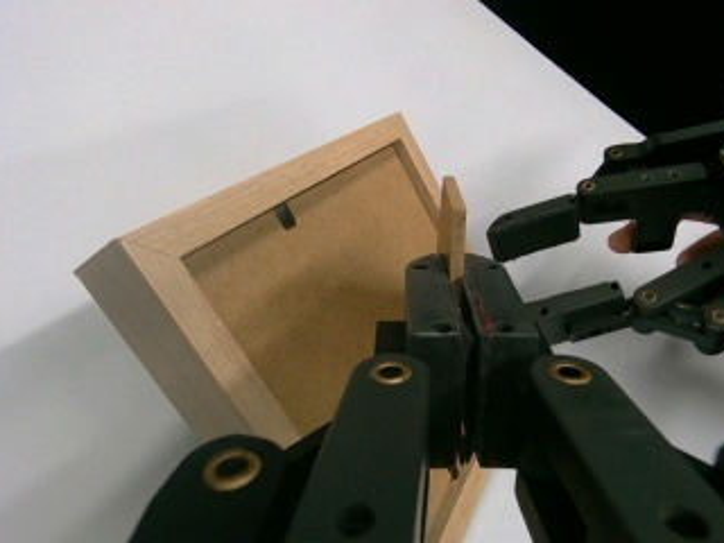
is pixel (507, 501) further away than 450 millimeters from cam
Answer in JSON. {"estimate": false}
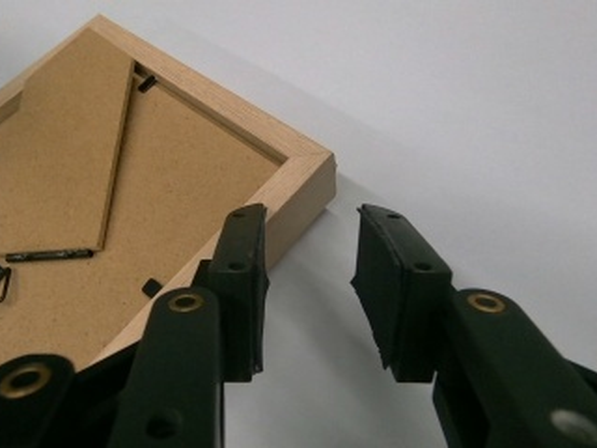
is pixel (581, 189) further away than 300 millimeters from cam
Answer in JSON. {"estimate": false}
